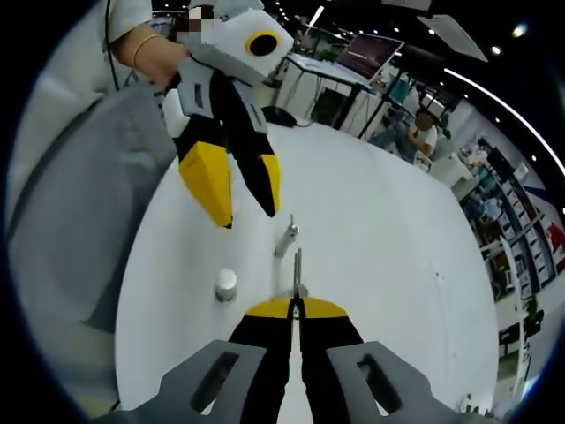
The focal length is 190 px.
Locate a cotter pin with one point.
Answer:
[297,268]

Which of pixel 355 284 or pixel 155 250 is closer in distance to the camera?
pixel 155 250

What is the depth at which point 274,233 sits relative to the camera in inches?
10.32

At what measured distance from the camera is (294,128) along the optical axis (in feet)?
1.544

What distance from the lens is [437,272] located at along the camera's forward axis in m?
0.334

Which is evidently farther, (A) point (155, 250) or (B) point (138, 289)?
(A) point (155, 250)

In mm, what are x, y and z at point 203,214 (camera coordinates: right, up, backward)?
(-123, 2, -242)

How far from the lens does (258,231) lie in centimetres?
25.5

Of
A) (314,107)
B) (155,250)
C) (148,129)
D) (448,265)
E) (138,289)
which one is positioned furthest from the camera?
(314,107)

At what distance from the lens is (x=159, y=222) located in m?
0.210

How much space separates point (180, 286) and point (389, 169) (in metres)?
0.615

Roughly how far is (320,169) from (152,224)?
33.3 centimetres

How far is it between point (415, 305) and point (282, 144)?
0.435m

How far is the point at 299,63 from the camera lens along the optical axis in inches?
18.28

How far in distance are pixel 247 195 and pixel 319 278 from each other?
16.3 centimetres

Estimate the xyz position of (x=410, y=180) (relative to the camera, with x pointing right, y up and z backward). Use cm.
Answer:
(41.2, 12.3, -55.3)

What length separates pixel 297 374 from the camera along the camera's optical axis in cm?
15.8

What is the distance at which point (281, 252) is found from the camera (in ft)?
0.763
